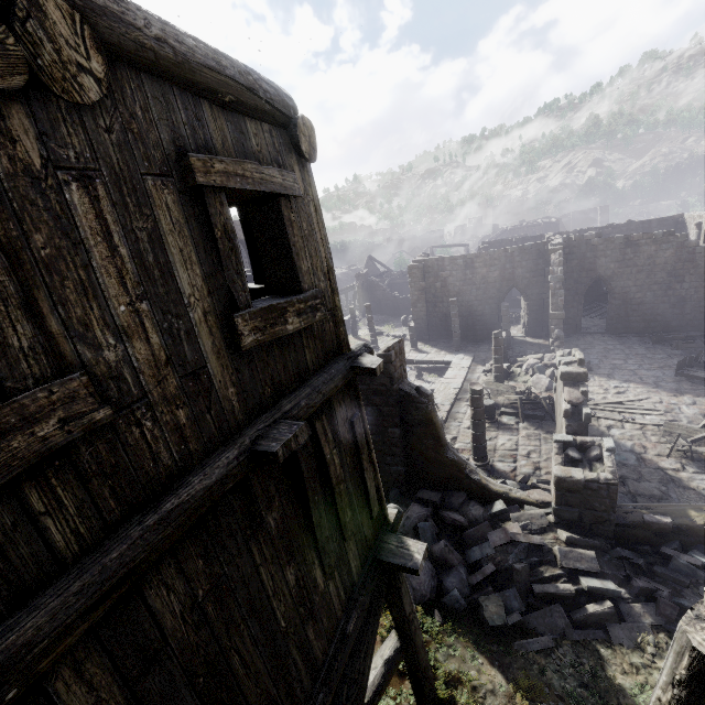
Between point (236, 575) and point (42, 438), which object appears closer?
point (42, 438)

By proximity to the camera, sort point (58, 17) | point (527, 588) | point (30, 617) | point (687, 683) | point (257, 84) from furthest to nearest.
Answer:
point (527, 588) > point (687, 683) > point (257, 84) > point (58, 17) > point (30, 617)

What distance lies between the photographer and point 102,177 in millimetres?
1947

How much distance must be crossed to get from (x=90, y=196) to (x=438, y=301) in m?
28.9

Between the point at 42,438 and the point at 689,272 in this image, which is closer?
the point at 42,438

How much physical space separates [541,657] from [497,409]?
37.4 feet

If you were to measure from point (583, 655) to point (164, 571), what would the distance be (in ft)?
30.0

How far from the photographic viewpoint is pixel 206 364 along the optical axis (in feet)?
8.25

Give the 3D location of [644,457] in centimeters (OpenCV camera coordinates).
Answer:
(1057, 380, 1273)

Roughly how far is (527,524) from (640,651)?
2.98 m

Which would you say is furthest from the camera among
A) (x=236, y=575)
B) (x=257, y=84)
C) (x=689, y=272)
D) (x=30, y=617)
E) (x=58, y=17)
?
(x=689, y=272)

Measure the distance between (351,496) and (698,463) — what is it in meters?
14.3

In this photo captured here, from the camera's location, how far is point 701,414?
1458 centimetres

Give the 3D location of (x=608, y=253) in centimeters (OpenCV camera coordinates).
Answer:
(1692, -651, 2328)

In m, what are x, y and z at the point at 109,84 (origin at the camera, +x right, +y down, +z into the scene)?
(-1.38, -1.52, 2.00)

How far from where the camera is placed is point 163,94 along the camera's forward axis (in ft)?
7.59

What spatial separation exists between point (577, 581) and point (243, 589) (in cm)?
899

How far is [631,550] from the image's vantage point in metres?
9.16

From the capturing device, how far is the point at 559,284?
21.0 metres

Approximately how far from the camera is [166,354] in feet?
7.38

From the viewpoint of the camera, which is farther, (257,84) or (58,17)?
(257,84)

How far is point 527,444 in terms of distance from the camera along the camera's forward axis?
14.6 m

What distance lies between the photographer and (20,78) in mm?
1552
